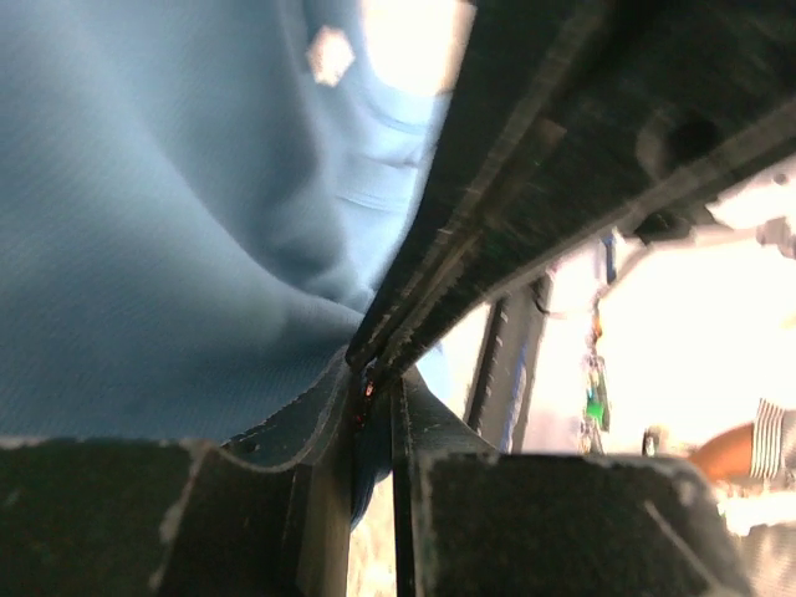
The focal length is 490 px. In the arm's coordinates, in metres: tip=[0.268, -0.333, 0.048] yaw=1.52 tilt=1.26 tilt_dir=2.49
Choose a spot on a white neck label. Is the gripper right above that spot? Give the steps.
White neck label: pixel (330, 56)
Where the gripper would land: (293, 353)
Error right in the image ≈ 0.008 m
Error up in the image ≈ 0.105 m
Image right, in the arm's axes = (cos(yaw), sin(yaw)) = (cos(1.52), sin(1.52)) = (0.051, 0.999)
Image up, in the arm's axes = (-sin(yaw), cos(yaw)) = (-0.999, 0.051)
Move = error right × image right + error up × image up = 0.008 × (0.051, 0.999) + 0.105 × (-0.999, 0.051) = (-0.104, 0.013) m
Target = tip + move = (0.268, -0.333) + (-0.104, 0.013) = (0.164, -0.320) m
Length of the move = √((-0.104)² + 0.013²) = 0.105 m
Lined up (within 0.02 m)? 0.105 ≥ 0.02, so no
